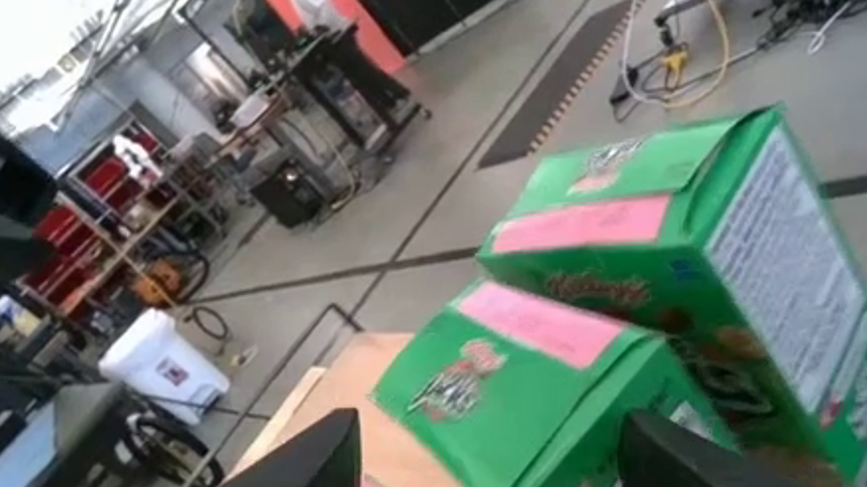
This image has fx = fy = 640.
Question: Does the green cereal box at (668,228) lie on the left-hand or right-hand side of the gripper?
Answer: right

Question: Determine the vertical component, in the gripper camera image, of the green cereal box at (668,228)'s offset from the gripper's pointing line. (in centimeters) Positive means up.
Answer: +2.9

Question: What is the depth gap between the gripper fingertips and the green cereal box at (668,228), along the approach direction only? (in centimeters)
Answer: 3.3

